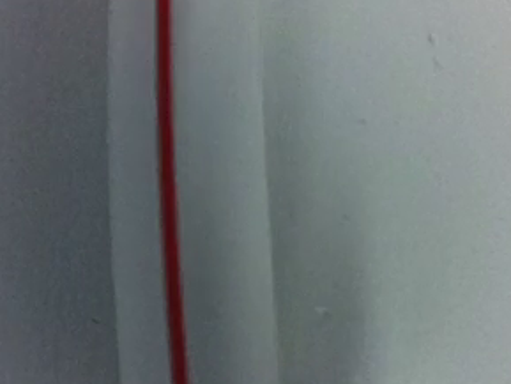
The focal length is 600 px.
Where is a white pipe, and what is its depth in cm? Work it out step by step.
Pixel: (191, 264)
Edge pixels: (116, 285), (271, 271)
Apparent size = √((271 − 116)² + (285 − 271)²) = 156 px
Real size ≈ 2.2 cm
Depth = focal length × real size ÷ apparent size = 600 × 2.2 ÷ 156 = 8.5 cm
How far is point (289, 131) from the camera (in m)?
0.116
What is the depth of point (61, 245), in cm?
10.7
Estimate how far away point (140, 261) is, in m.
0.081
